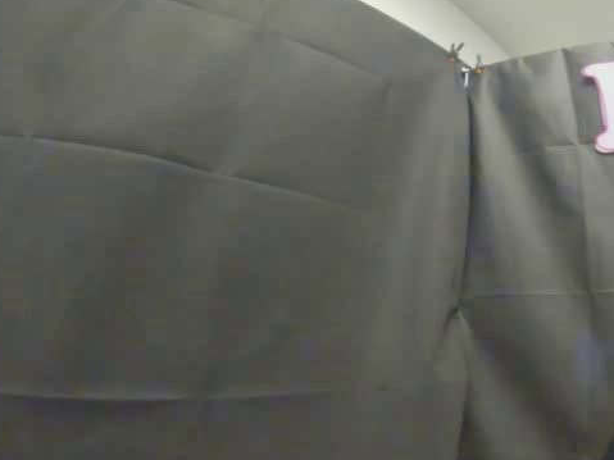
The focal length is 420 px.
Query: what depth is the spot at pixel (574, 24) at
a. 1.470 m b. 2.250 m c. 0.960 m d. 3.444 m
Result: b
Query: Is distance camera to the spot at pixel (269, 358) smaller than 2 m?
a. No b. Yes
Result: b
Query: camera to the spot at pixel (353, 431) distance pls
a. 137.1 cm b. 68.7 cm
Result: b
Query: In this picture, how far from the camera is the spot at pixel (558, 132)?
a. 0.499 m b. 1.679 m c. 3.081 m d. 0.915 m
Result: d
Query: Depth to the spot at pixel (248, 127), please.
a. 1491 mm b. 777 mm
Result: b
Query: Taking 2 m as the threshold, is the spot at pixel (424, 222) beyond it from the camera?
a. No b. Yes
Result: a
